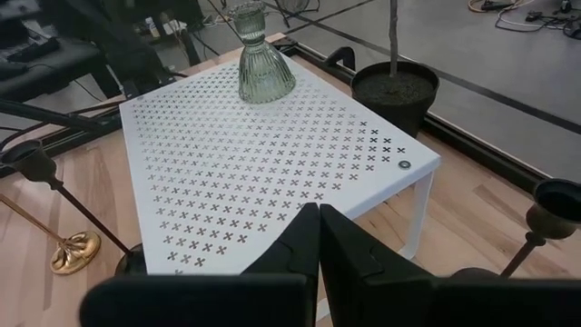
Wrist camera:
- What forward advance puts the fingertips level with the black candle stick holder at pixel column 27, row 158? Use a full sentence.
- Ignoring sideways offset, the black candle stick holder at pixel column 27, row 158 is ahead of the fingertips along the tool axis by 135 mm.
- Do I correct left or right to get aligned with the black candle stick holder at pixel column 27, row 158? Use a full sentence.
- From the hand's current position, the black candle stick holder at pixel column 27, row 158 is to the left.
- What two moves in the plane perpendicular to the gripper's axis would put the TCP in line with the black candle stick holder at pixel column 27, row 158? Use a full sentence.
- The sideways and vertical offset from the gripper's axis to the black candle stick holder at pixel column 27, row 158 is 233 mm left and 25 mm down.
